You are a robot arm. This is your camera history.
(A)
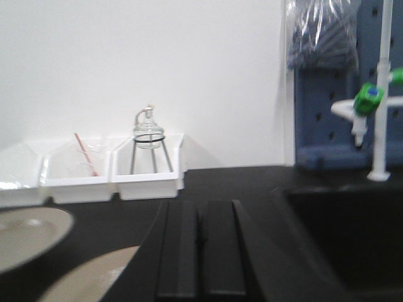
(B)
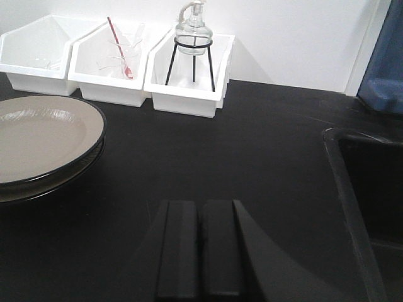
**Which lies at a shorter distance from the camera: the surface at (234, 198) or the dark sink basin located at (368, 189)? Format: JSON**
{"result": "surface at (234, 198)"}

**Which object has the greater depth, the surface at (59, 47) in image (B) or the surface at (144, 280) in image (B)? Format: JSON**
{"result": "surface at (59, 47) in image (B)"}

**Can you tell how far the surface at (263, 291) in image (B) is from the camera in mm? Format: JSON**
{"result_mm": 67}

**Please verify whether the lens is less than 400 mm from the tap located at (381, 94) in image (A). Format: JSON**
{"result": false}

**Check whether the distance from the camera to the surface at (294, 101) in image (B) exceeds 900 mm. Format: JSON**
{"result": false}

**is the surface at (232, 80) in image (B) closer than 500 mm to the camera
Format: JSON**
{"result": false}

